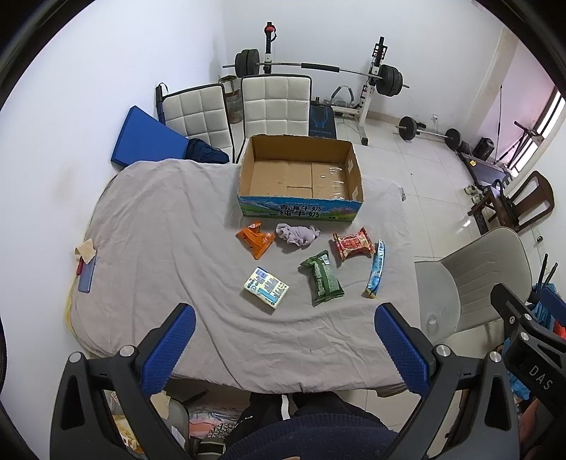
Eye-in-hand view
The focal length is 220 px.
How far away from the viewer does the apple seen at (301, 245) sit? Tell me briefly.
No apple in view, so I can't say.

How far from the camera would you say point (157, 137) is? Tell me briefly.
It's 834 millimeters away.

